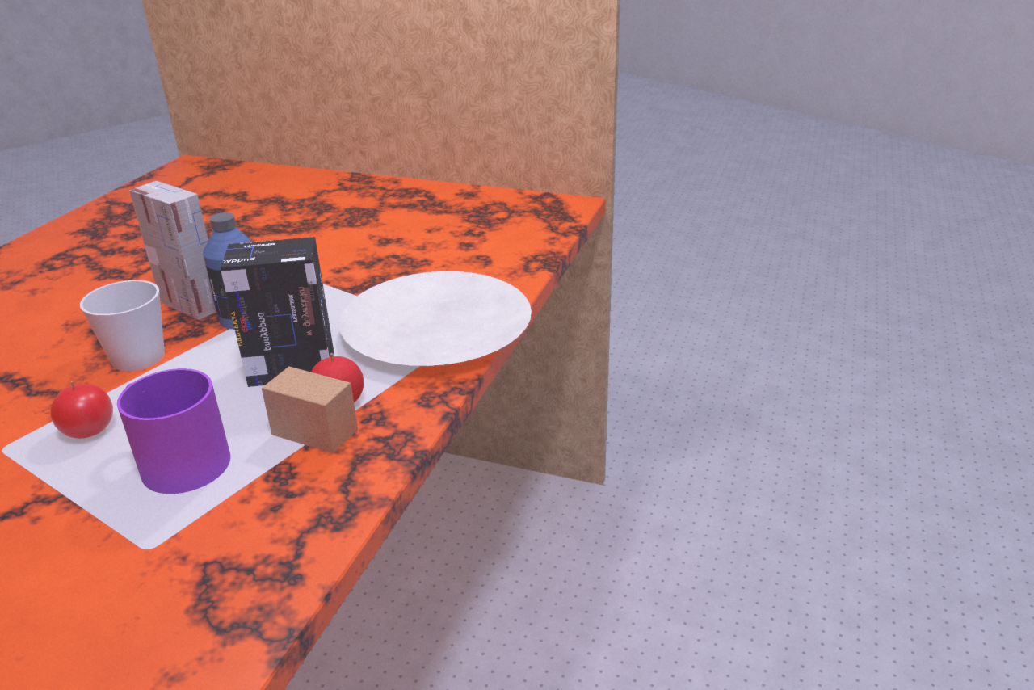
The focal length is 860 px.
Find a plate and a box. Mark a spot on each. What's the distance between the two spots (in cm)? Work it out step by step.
Plate: pixel (435, 318), depth ≈ 114.1 cm
Box: pixel (175, 246), depth ≈ 111.6 cm
Gap in the image plane ≈ 34.7 cm
Depth gap = 114.1 - 111.6 = 2.5 cm
Distance = sqrt(gap in the image plane^2 + depth gap^2) = sqrt(34.7^2 + 2.5^2) = 34.8 cm
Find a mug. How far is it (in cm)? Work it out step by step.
Position in the image: (178, 438)
Edge pixels: (157, 372), (196, 489)
Size in the image = sqrt((196 - 157)^2 + (489 - 372)^2) = 123 px
Real size ≈ 12.8 cm
Distance = focal length * real size / size in the image = 860 * 12.8 / 123 = 89.5 cm
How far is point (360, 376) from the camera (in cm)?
96.5
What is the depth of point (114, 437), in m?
0.943
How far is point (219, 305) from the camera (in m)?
1.128
